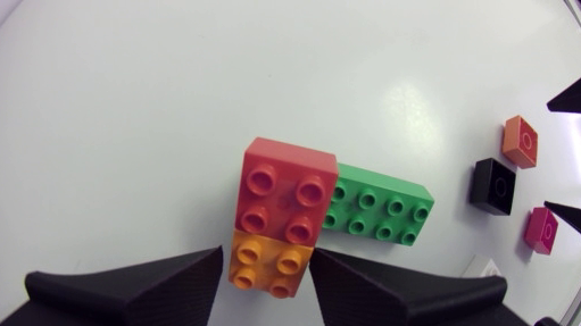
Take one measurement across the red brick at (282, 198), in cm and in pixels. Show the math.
Actual size: about 4.3 cm
Edge pixels: (273, 237), (295, 147)
Apparent size = sqrt((295 - 273)^2 + (237 - 147)^2) = 93 px
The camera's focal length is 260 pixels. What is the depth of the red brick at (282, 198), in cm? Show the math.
Distance from the camera = focal length * actual size / apparent size = 260 * 4.3 / 93 = 12.0 cm
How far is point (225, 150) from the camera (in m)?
0.158
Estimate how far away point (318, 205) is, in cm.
10.8
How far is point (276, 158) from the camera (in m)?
0.108
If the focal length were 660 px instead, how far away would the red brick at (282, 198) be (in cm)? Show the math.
Distance from the camera = focal length * actual size / apparent size = 660 * 4.3 / 93 = 30.5 cm
